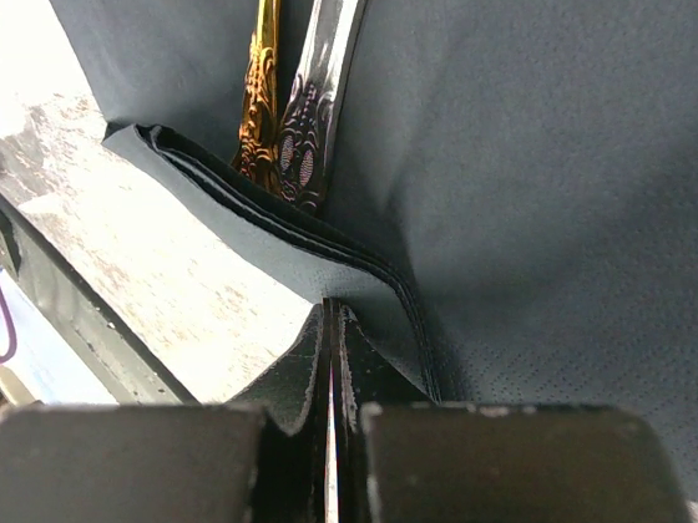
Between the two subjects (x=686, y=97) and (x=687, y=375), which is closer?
(x=686, y=97)

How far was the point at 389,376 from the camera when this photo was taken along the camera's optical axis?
9.1cm

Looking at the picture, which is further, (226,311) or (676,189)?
(226,311)

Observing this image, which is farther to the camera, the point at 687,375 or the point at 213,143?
the point at 213,143

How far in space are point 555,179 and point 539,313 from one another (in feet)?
0.10

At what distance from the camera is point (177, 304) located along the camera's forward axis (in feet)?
0.78

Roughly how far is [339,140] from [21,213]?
12.80 inches

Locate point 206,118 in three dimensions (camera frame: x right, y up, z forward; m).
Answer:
(-0.045, 0.045, 0.151)

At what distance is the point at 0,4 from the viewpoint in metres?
0.21

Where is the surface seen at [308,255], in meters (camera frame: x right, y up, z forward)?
(-0.011, 0.002, 0.132)

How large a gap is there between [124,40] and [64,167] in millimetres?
117

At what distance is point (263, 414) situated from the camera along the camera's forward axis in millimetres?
36

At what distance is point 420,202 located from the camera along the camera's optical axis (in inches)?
4.43

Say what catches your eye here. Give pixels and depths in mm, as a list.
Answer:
- dark patterned handle (327, 61): 108 mm
- napkin (541, 136): 90 mm
- gold handle (264, 74): 119 mm

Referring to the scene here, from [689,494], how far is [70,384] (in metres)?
0.56

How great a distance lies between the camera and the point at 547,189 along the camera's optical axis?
3.72 inches

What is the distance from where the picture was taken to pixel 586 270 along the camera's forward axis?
0.10 m

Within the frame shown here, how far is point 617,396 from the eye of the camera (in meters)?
0.10
